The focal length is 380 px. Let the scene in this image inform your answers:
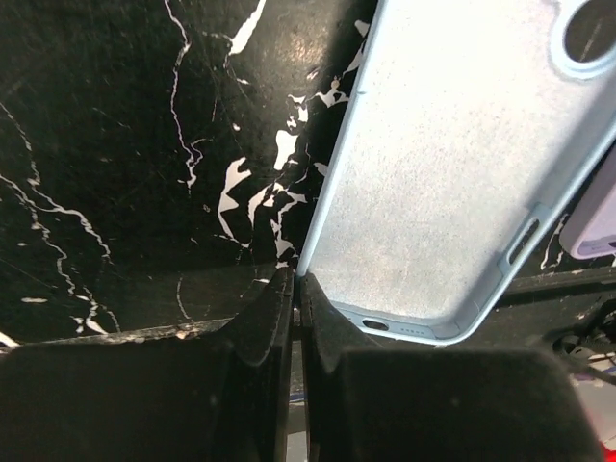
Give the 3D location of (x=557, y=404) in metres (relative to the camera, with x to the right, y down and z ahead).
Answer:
(0.021, 0.014, 0.031)

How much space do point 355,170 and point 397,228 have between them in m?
0.031

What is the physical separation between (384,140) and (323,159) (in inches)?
0.85

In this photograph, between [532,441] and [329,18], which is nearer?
[532,441]

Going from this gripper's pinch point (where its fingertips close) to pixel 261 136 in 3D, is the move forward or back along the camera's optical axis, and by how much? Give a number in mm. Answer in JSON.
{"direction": "back", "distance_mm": 29}

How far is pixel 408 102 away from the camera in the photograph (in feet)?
0.385

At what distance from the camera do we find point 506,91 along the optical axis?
0.116 meters

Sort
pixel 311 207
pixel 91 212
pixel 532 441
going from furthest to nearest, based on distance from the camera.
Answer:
1. pixel 311 207
2. pixel 91 212
3. pixel 532 441

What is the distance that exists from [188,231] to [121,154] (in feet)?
0.119

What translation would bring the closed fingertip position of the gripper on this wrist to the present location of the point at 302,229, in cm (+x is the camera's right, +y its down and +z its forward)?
(0.3, -2.0, 0.1)

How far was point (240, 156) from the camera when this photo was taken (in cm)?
12.3

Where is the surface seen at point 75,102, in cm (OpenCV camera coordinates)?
(-6.1, -3.6, 10.1)

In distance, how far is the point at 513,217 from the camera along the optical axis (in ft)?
0.444

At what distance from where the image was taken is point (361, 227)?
14.3 centimetres

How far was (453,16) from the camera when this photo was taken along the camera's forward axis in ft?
0.344

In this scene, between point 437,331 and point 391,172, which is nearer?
point 391,172

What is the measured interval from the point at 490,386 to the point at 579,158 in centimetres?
12.1

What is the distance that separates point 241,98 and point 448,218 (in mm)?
86

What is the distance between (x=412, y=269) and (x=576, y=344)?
0.236 m

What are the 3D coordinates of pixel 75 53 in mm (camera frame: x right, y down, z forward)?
(-57, -45, 93)

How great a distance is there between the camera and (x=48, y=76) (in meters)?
0.095

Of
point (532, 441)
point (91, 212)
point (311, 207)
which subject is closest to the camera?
point (532, 441)

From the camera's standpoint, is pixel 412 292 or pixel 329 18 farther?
pixel 412 292

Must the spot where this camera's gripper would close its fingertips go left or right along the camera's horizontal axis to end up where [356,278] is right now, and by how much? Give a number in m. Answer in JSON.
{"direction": "right", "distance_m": 0.025}

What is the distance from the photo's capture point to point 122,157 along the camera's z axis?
0.373ft

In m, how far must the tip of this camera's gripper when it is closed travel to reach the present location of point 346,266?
0.022

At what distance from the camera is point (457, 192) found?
0.444 ft
